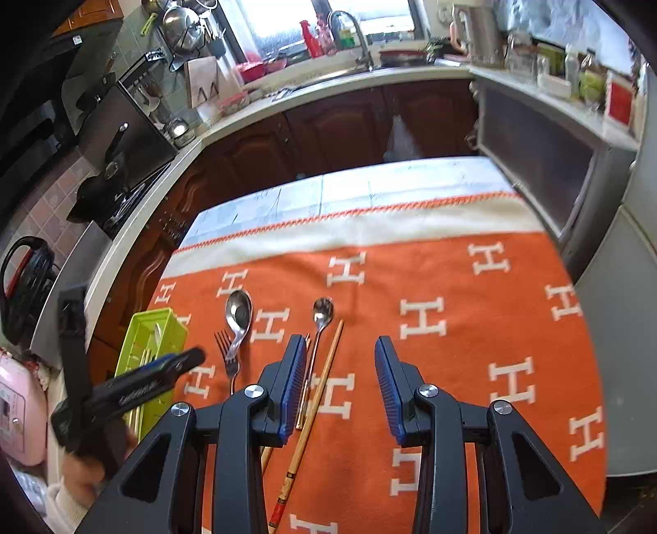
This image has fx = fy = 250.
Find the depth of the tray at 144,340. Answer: Approximately 0.325 m.
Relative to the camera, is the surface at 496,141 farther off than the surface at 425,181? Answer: Yes.
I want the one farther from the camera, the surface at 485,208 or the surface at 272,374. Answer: The surface at 485,208.
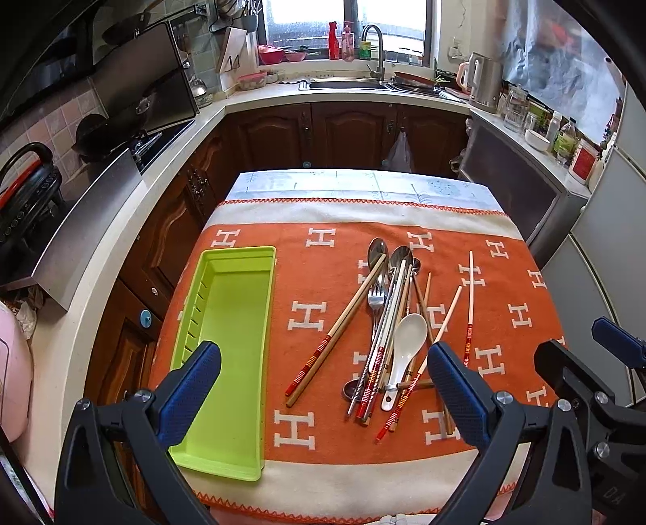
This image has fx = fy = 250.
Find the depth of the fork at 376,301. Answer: Approximately 0.324 m.
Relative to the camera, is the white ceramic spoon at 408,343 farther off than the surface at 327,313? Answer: No.
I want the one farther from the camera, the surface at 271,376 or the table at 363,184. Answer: The table at 363,184.
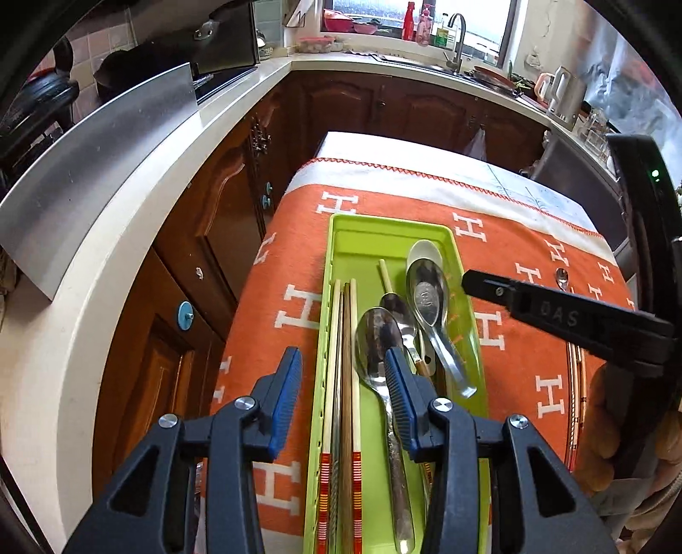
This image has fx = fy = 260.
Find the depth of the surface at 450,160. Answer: Approximately 0.426 m.
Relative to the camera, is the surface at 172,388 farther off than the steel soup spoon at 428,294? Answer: Yes.
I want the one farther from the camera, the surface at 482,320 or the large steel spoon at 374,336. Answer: The surface at 482,320.
